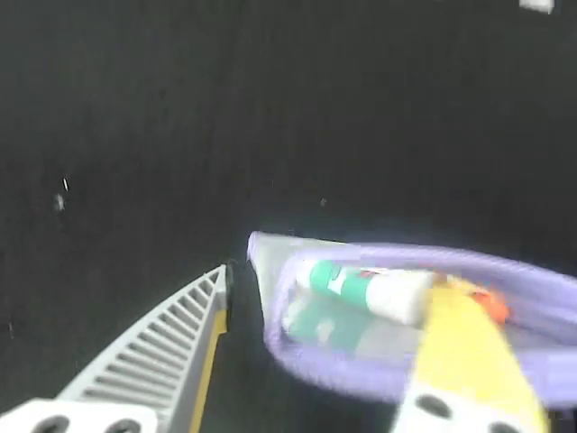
the spot at (122, 272) depth (from camera) - 31 cm
spatial distance the spot at (461, 251) to the spot at (122, 272) - 26 cm
the spot at (106, 234) z distance from camera - 31 cm
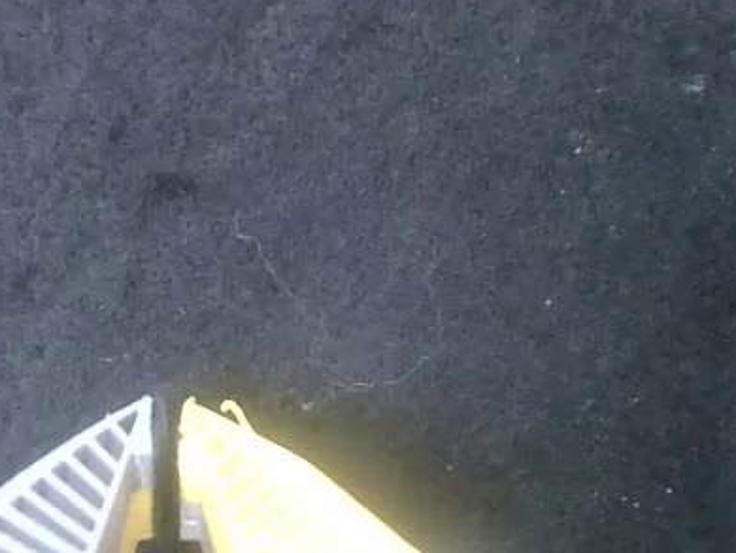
the spot at (635, 344) depth (from camera) - 15 cm
spatial distance the spot at (635, 344) to the spot at (231, 367) - 7 cm
the spot at (33, 316) z distance from camera - 13 cm
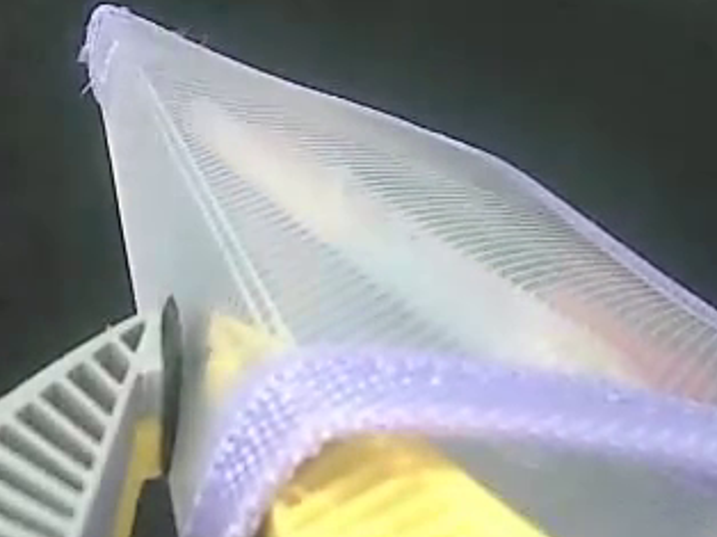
the spot at (261, 481) depth (from camera) - 10 cm
spatial distance the spot at (211, 362) to the spot at (510, 442) - 4 cm
the spot at (576, 135) z distance from camera - 36 cm
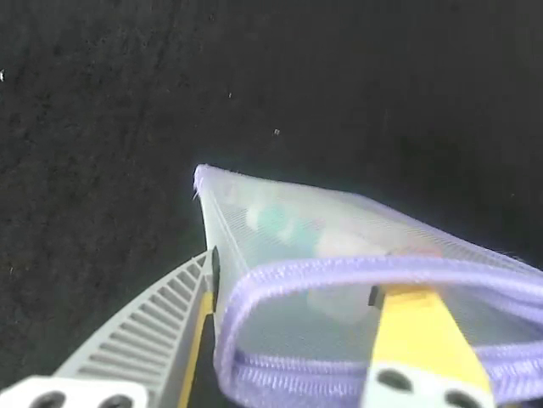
the spot at (375, 60) depth (from camera) - 31 cm
spatial distance the spot at (439, 223) to the spot at (398, 377) - 28 cm
the spot at (59, 267) z distance from camera - 28 cm
